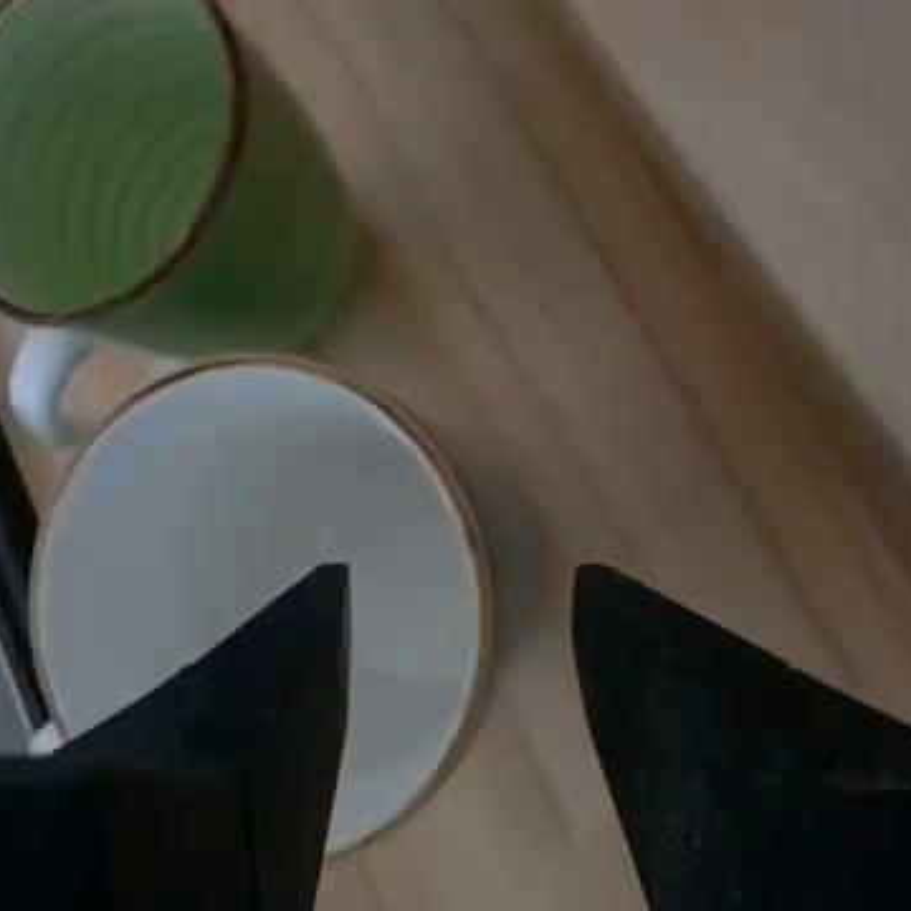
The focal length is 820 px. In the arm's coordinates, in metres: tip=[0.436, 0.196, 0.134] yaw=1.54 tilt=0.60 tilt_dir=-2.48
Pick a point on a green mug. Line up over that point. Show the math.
Green mug: pixel (148, 216)
Spot straight below the gripper: (629, 574)
Error right in the picture ≈ -0.087 m
Error up in the picture ≈ 0.080 m
Picture right, in the arm's axes = (cos(yaw), sin(yaw)) = (cos(1.54), sin(1.54)) = (0.031, 1.000)
Picture up, in the arm's axes = (-sin(yaw), cos(yaw)) = (-1.000, 0.031)
Move = error right × picture right + error up × picture up = -0.087 × (0.031, 1.000) + 0.080 × (-1.000, 0.031) = (-0.083, -0.085) m
New position = tip + move = (0.436, 0.196) + (-0.083, -0.085) = (0.353, 0.111) m
Distance to move = √((-0.083)² + (-0.085)²) = 0.119 m
Lined up to begin with (within 0.02 m)? 0.119 ≥ 0.02, so no
